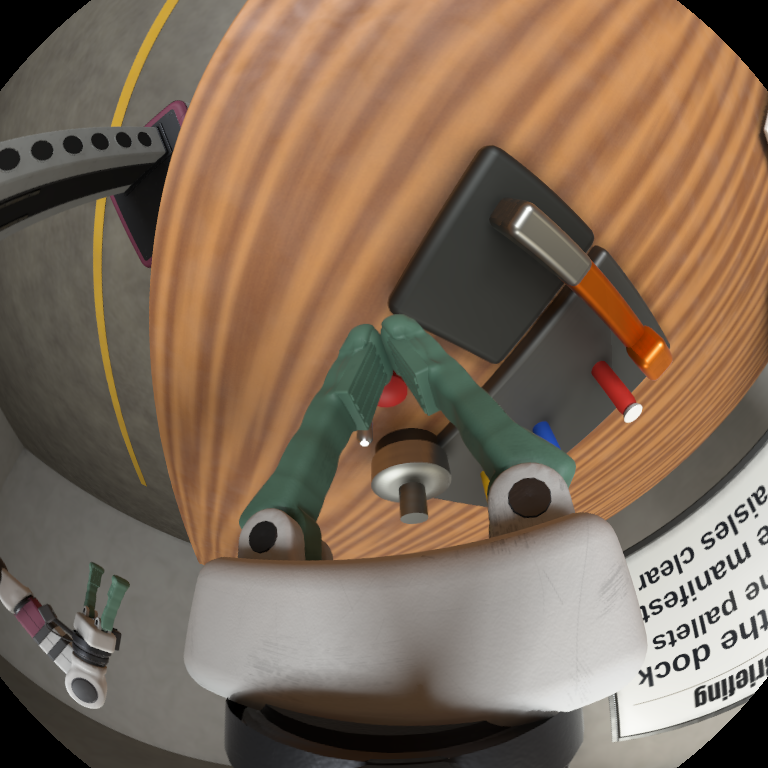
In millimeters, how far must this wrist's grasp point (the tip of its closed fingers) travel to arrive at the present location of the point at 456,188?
159

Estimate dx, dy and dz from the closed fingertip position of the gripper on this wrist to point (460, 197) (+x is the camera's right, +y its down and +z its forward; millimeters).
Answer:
(58, -126, 54)

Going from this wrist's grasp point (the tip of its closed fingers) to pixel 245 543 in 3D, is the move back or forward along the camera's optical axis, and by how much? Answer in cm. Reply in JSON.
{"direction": "back", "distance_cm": 7.2}

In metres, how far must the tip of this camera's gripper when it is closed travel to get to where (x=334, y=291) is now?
0.159

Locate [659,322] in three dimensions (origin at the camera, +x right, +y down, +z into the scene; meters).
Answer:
(0.397, -0.089, 0.279)

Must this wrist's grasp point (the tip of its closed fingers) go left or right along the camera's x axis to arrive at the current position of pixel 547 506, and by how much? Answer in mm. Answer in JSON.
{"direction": "right", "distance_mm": 31}

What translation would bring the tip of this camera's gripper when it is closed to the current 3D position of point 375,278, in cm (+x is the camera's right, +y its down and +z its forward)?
(-0.9, -8.1, 12.6)

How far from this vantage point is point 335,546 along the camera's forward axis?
2.348 ft

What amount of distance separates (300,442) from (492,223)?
20.4cm

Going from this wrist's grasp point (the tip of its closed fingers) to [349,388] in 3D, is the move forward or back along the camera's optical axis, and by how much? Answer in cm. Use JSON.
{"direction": "back", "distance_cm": 3.4}

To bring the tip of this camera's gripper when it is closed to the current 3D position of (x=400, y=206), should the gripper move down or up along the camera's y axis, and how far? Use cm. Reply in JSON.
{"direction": "up", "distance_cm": 13.4}

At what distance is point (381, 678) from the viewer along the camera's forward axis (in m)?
0.026

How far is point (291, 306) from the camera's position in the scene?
0.906ft

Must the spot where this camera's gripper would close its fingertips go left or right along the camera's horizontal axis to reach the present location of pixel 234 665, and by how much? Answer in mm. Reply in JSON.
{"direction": "left", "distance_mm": 27}

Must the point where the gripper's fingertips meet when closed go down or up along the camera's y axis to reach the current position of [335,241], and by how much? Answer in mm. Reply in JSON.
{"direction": "up", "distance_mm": 109}

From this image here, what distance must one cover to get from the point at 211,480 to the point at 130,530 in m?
4.525

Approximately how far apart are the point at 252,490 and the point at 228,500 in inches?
4.15

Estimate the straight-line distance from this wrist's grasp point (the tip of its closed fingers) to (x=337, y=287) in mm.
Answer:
157

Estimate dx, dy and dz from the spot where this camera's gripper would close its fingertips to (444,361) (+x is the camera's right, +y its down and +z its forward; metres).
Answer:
(0.019, 0.011, -0.037)

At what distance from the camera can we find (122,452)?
1.742 metres
